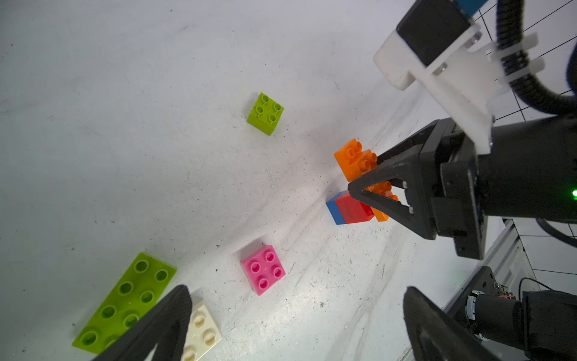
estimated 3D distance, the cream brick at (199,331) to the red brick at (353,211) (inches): 6.9
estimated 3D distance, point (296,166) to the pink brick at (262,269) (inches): 4.7
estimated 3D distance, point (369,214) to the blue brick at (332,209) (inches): 2.0
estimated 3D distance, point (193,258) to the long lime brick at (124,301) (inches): 2.0
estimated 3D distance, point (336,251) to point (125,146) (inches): 9.5
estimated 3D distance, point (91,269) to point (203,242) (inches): 3.1
